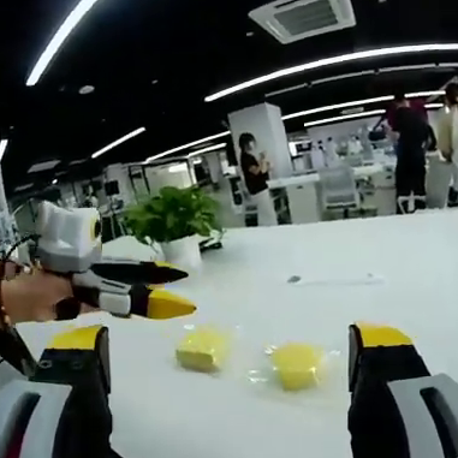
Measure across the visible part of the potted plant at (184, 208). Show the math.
Physical span ≈ 25.1 cm
Opposite edges: (159, 243), (199, 189)
Span in the image = √((199 - 159)² + (243 - 189)²) = 67 px
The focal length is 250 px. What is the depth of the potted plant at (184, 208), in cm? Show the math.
Depth = focal length × physical span / span in the image = 250 × 25.1 / 67 = 93.7 cm
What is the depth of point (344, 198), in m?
2.997
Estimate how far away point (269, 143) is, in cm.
532.3
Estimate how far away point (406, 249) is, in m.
0.642
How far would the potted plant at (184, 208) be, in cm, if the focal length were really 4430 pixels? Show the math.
Depth = focal length × physical span / span in the image = 4430 × 25.1 / 67 = 1659.6 cm
